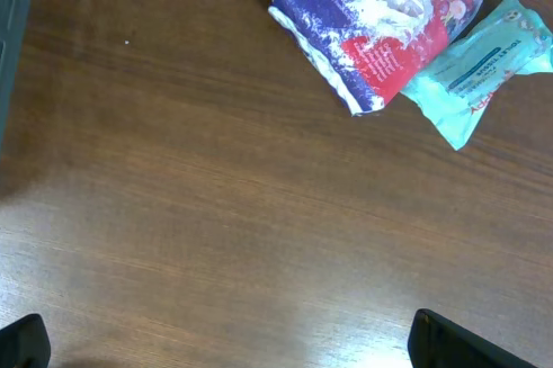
Q: Say the move that gets the fingers lined up with the mint-green soft packet at (x=509, y=46). (in mm)
A: Right 234 millimeters, then up 57 millimeters
Q: How far is it, along the gripper's heading, from the fingertips to the mint-green soft packet at (x=509, y=46) in mm?
A: 261 millimeters
